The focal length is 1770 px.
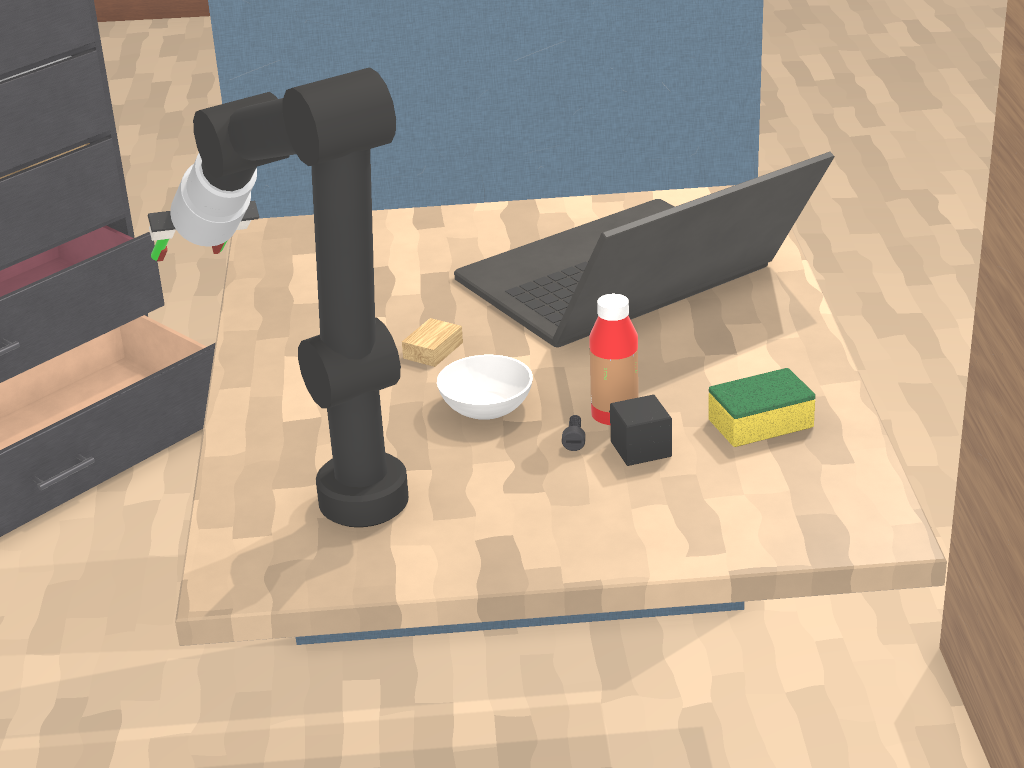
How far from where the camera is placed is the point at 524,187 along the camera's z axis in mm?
2336

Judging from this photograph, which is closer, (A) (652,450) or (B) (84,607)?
(A) (652,450)

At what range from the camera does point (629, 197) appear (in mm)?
2188

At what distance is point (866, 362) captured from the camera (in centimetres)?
334.1

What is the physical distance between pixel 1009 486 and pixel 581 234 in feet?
2.129

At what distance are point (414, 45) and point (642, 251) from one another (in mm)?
576

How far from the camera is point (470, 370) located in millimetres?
1808

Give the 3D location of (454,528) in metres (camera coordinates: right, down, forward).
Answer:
(-0.052, 0.131, 1.612)

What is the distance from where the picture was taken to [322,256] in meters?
1.484

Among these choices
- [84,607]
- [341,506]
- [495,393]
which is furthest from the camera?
[84,607]

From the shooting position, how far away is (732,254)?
1.933 metres

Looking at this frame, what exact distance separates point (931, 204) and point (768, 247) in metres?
2.043

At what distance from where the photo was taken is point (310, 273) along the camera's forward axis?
2052 mm

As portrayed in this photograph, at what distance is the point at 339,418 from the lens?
62.14 inches

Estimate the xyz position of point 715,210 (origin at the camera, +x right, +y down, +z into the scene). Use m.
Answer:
(0.208, -0.177, 1.812)

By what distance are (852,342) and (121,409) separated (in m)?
1.377

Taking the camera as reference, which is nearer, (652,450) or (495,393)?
(652,450)
